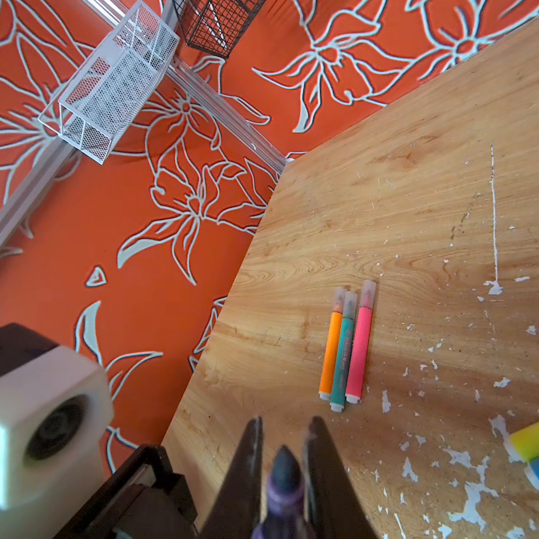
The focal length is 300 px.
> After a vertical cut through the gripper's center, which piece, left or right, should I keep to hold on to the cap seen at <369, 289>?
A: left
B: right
B
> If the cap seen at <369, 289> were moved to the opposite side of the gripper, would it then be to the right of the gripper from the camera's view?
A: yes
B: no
B
